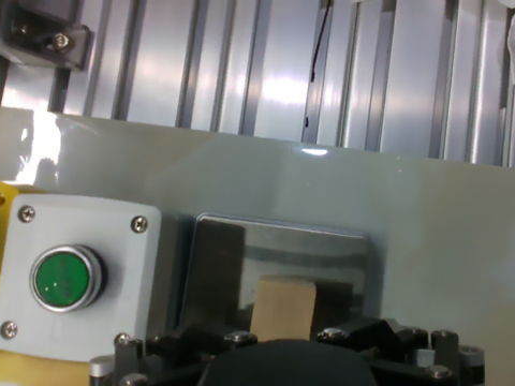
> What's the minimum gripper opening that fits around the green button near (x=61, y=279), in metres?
0.023 metres
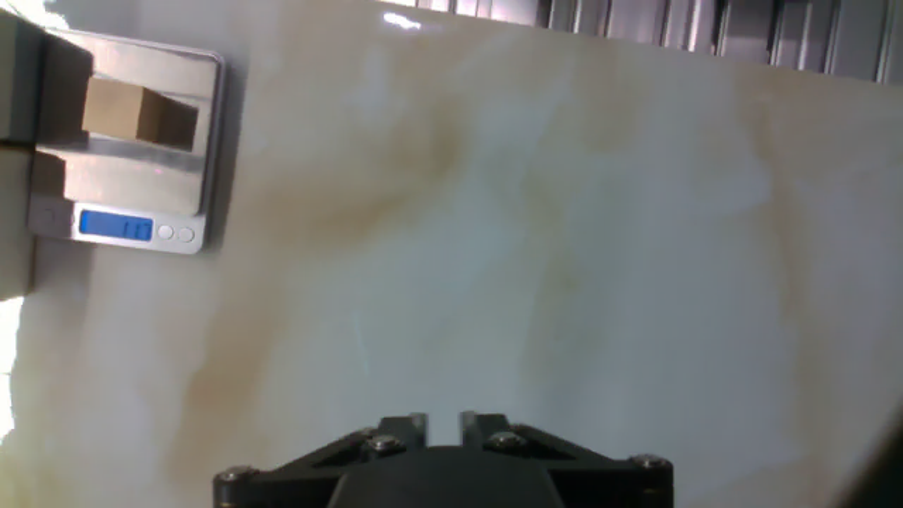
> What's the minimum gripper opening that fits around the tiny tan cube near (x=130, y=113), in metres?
0.028 metres
